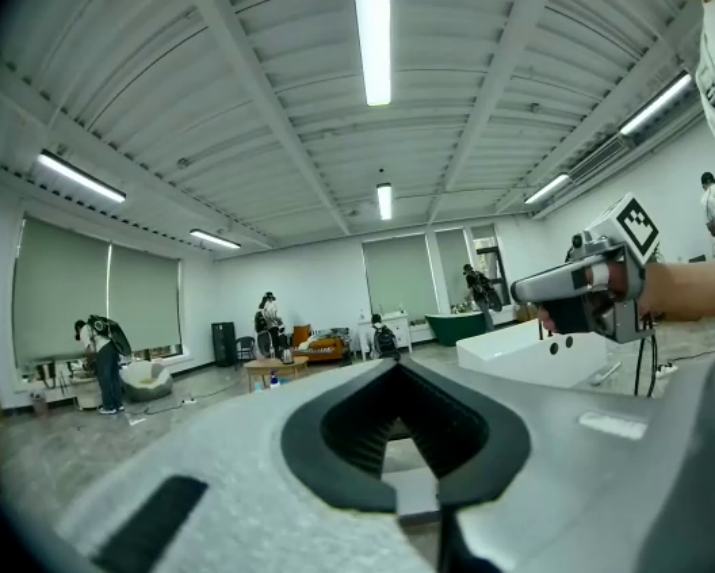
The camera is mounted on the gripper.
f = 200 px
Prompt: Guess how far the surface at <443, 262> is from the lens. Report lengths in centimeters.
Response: Approximately 452.6 centimeters.

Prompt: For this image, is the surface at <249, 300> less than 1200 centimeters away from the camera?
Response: yes

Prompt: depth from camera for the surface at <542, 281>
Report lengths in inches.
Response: Approximately 6.1 inches.

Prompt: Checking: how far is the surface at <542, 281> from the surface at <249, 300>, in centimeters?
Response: About 574.8 centimeters apart.

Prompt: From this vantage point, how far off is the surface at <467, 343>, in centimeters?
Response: Approximately 194.3 centimeters.

